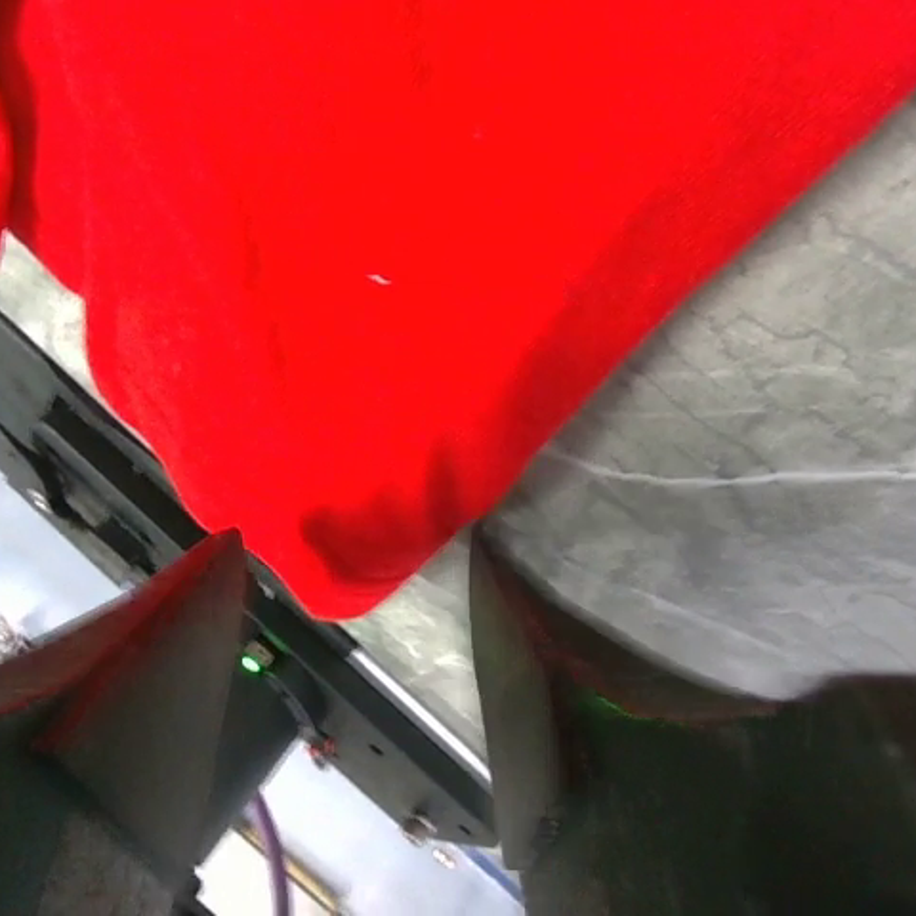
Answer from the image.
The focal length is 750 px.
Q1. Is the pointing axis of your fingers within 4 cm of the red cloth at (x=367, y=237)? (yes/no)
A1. No.

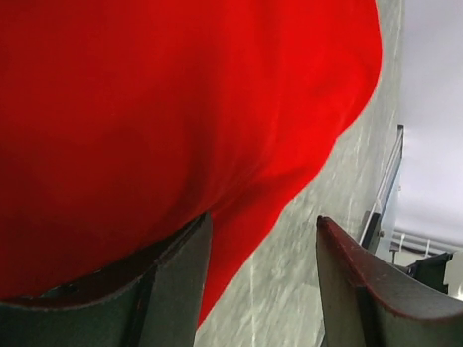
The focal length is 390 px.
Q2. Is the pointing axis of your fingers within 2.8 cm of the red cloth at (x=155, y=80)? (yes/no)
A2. No.

